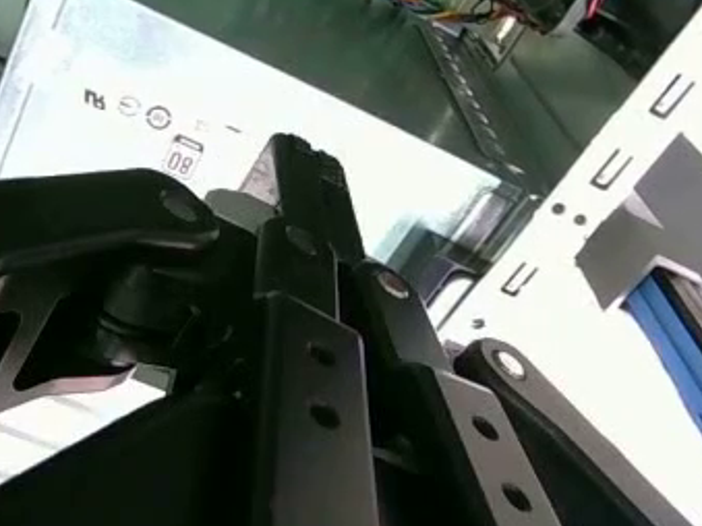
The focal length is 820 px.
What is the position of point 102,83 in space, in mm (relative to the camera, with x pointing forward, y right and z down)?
(203, -64, -46)

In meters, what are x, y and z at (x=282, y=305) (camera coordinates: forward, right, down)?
(0.098, -0.008, 0.005)

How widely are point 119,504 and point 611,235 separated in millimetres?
379

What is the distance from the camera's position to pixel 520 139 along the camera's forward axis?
26.4 cm

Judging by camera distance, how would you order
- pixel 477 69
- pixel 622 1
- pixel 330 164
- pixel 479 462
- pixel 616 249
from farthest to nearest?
pixel 616 249, pixel 477 69, pixel 622 1, pixel 330 164, pixel 479 462

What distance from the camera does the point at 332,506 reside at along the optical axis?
0.234ft

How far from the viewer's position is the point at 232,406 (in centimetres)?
8.8

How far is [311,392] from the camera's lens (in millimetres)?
85

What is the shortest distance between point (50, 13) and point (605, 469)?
0.528 feet

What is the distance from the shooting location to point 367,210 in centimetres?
23.0

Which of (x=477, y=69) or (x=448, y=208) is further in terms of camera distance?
(x=477, y=69)

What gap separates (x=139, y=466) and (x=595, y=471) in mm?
57

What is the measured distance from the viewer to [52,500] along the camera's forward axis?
6.8 centimetres

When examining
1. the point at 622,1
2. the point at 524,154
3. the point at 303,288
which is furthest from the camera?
the point at 524,154

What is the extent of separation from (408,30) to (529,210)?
127 mm

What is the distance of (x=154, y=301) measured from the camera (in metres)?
0.111

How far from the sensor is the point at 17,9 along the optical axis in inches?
13.04

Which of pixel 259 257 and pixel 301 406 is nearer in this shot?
pixel 301 406

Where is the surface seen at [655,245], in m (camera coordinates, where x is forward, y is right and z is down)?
(0.394, 0.137, -0.008)

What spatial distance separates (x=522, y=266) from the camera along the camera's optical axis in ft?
0.745

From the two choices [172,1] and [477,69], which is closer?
[172,1]

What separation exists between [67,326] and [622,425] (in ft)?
1.502
